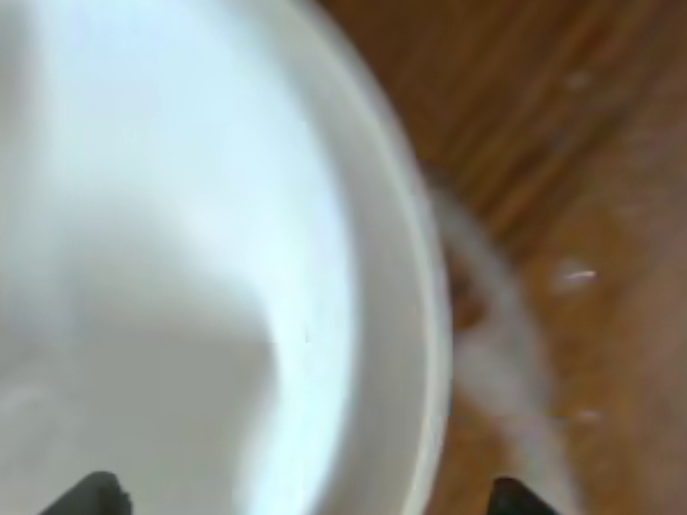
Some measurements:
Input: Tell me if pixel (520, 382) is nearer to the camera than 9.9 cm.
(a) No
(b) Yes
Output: a
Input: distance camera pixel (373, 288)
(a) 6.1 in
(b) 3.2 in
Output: a
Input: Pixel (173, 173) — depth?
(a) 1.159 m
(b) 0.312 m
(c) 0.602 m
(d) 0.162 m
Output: d
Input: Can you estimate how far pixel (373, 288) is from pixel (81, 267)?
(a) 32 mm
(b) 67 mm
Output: b
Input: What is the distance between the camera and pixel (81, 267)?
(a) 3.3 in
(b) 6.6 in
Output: b
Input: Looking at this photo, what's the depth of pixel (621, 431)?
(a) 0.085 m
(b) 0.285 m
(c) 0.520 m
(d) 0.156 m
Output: d
